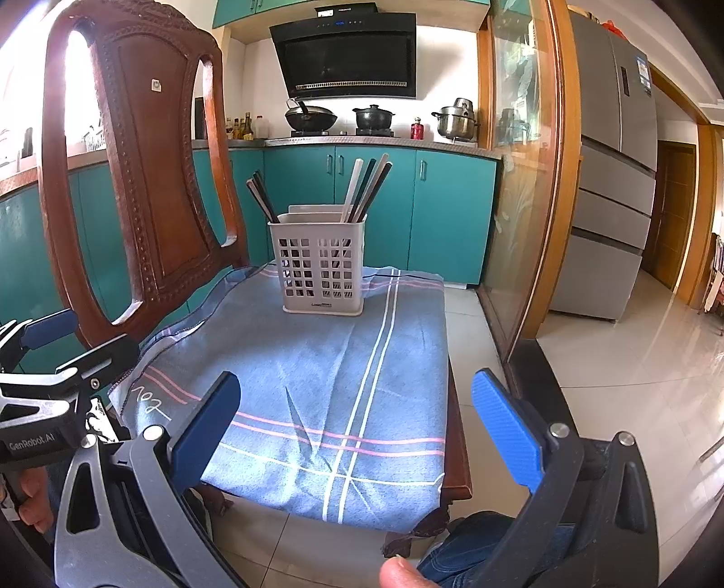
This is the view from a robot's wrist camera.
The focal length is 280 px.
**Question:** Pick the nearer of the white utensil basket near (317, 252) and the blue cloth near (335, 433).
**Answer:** The blue cloth

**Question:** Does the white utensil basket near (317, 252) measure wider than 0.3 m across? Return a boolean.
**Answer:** False

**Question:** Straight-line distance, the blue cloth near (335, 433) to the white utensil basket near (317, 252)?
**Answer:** 0.256 m

